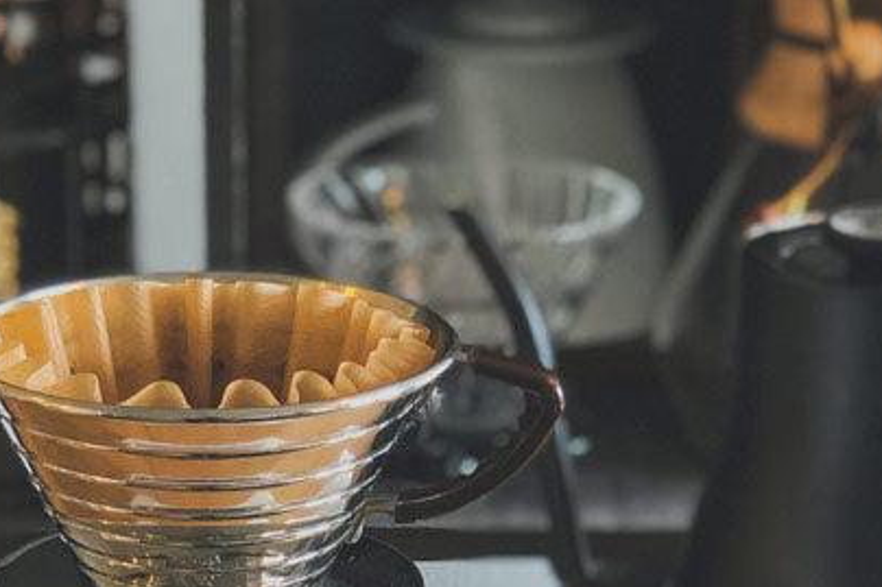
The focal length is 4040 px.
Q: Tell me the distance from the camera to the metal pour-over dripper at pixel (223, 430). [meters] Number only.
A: 0.877
